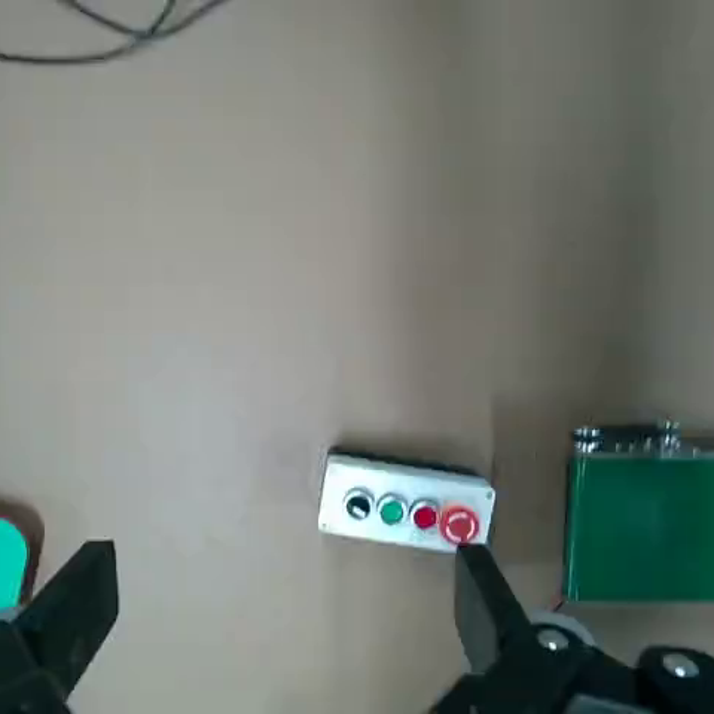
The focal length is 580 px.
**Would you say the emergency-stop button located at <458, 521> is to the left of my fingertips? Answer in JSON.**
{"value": false}

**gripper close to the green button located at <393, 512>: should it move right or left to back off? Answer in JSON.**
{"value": "left"}

